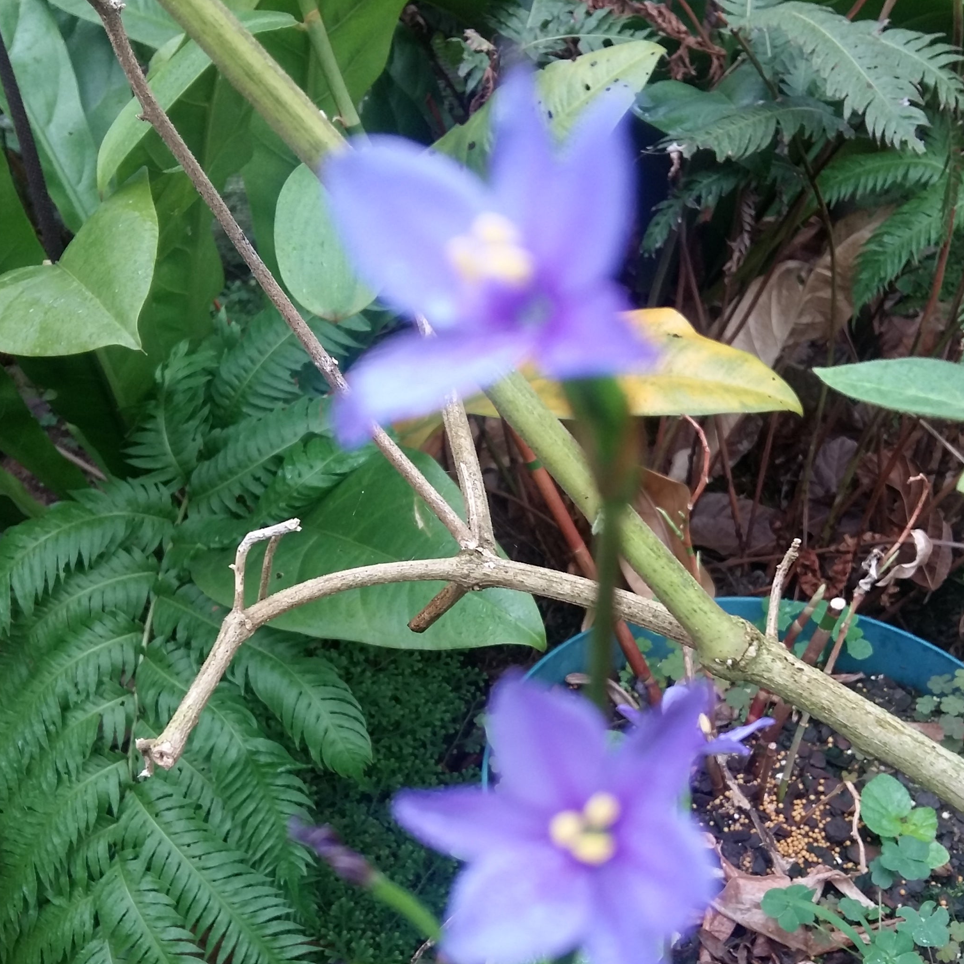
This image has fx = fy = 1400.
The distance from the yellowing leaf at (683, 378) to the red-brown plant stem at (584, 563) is 0.183 m.
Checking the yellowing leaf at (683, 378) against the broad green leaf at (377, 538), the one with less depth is the yellowing leaf.
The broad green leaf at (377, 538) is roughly 0.087 m across.
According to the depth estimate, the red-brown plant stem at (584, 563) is 0.670 m from the camera.
